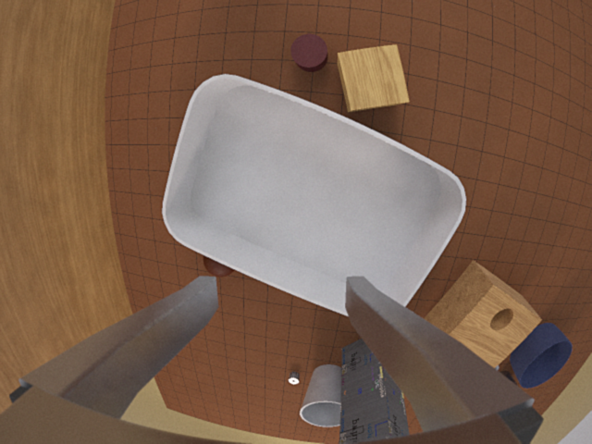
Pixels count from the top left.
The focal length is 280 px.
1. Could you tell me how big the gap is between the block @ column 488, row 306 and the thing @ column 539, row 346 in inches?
Approx. 3.7 in
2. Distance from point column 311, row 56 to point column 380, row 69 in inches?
Approx. 3.2 in
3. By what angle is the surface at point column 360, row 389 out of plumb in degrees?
Approx. 0 degrees
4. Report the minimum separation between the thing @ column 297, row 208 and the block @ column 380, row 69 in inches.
Approx. 0.4 in
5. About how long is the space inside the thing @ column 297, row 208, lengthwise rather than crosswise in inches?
Approx. 12.7 in
